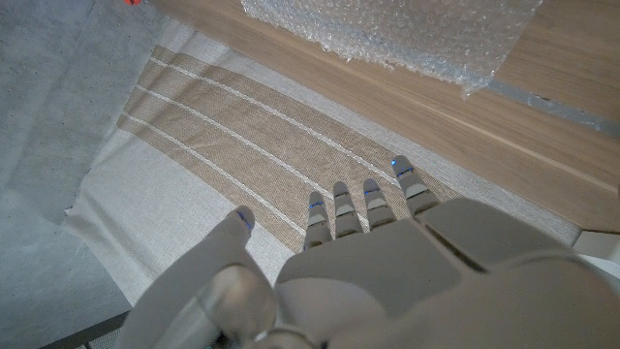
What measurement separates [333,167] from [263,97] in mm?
289

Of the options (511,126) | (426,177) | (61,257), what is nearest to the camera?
(511,126)

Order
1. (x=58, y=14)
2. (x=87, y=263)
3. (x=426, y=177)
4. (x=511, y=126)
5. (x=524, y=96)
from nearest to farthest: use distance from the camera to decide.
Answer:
(x=524, y=96)
(x=511, y=126)
(x=426, y=177)
(x=58, y=14)
(x=87, y=263)

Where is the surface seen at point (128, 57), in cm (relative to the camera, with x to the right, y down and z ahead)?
(-66.0, -42.0, 80.5)

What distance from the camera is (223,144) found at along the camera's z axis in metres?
0.656

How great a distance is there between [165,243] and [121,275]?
211 mm

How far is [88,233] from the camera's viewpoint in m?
0.799

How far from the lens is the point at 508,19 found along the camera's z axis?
0.164 meters

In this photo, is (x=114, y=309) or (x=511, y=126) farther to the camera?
(x=114, y=309)

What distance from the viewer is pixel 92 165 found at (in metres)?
0.848

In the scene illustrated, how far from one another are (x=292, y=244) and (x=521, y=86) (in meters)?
0.474

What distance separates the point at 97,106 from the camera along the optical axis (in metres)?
0.799

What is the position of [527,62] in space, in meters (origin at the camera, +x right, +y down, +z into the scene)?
(0.194, -0.094, 0.188)

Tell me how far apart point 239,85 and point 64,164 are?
72.5 cm

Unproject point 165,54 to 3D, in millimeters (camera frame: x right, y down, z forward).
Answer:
(-524, -431, 807)

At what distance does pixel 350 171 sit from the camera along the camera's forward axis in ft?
1.714

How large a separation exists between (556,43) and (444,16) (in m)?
0.082

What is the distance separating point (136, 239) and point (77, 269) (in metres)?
0.620

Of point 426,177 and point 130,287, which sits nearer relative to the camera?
point 426,177

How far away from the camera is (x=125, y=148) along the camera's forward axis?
798 millimetres

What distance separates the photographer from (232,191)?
0.623 m

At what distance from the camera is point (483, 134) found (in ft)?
1.029
